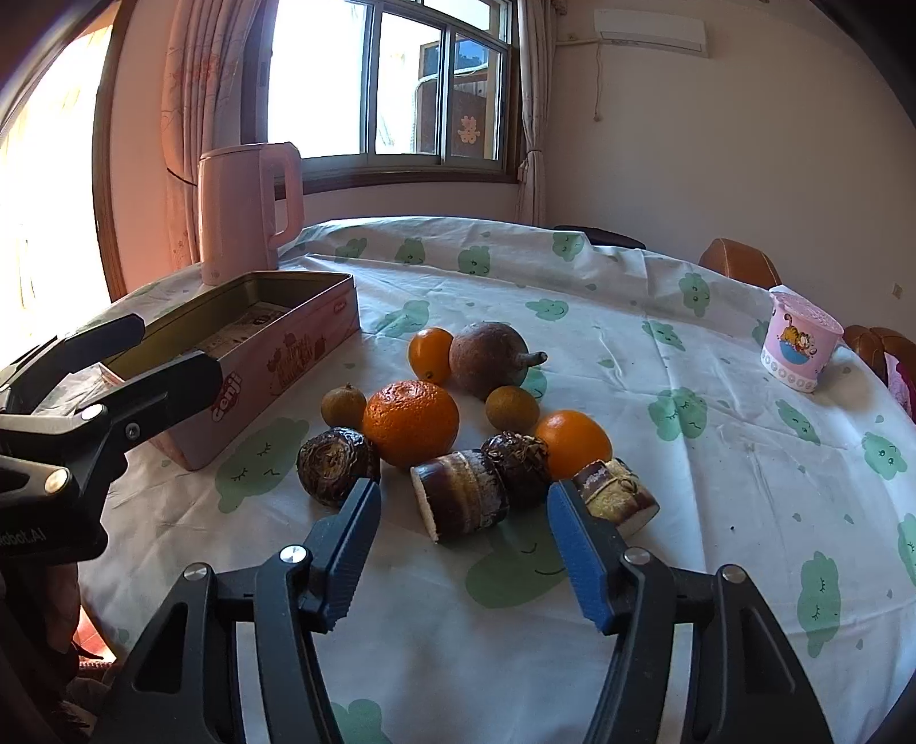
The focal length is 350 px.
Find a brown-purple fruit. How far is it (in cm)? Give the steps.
Pixel: (488, 357)
Endpoints: (461, 386), (517, 332)
Apparent size = sqrt((517 - 461)**2 + (386 - 332)**2) = 78 px
Actual size ~ 4.5 cm
Depth = focal length * actual size / apparent size = 350 * 4.5 / 78 = 20.2 cm
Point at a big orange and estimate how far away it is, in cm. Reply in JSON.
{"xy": [411, 416], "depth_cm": 15.3}
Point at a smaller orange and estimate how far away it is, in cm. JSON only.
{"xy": [573, 440], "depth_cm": 14.9}
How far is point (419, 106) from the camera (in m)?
1.368
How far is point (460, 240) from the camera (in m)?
0.435
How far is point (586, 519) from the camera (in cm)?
8.8
